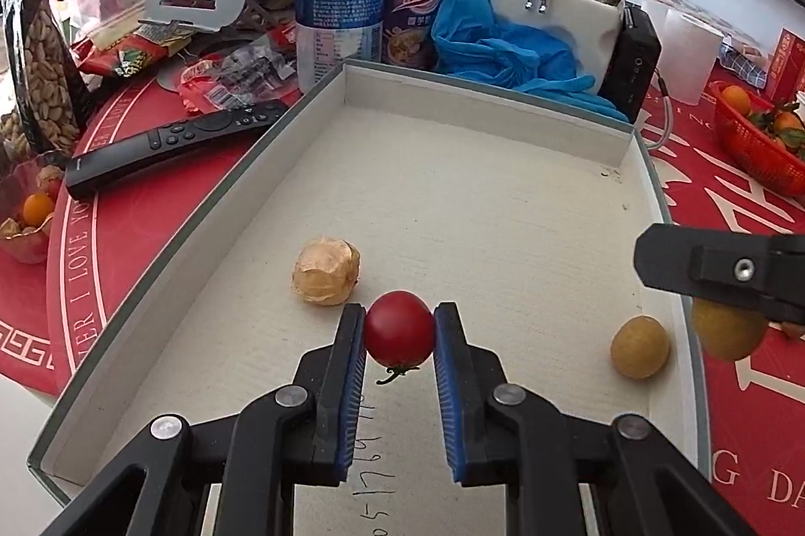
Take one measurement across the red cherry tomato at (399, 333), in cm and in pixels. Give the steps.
True size ≈ 2.2 cm
Edges: (385, 294), (412, 368)
Apparent size = √((412 − 385)² + (368 − 294)²) = 79 px
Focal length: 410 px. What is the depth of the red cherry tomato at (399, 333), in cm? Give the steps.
Distance = focal length × true size / apparent size = 410 × 2.2 / 79 = 11.4 cm
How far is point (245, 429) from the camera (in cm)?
6.6
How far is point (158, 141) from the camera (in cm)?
21.9
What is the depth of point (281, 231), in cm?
19.4
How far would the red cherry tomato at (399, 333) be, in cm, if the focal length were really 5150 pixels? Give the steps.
Distance = focal length × true size / apparent size = 5150 × 2.2 / 79 = 143.4 cm
